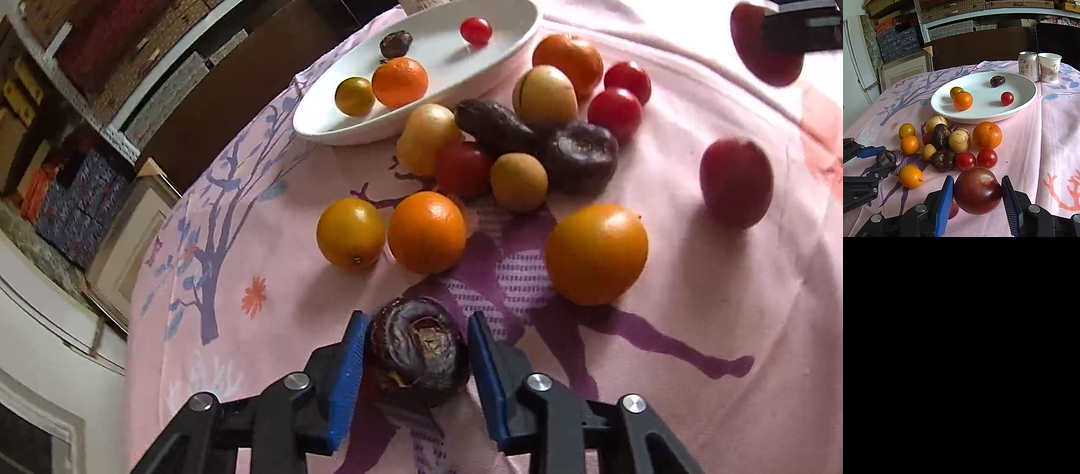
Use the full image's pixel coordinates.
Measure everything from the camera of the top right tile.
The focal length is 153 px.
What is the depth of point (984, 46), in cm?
103.5
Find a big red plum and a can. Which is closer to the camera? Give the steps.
Big red plum: pixel (977, 190), depth ≈ 10.6 cm
Can: pixel (1028, 65), depth ≈ 38.5 cm
Depths: 10.6 < 38.5
Answer: big red plum
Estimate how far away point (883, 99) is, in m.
0.539
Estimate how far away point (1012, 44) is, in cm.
97.4
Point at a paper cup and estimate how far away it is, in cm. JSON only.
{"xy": [1049, 67], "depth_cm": 36.4}
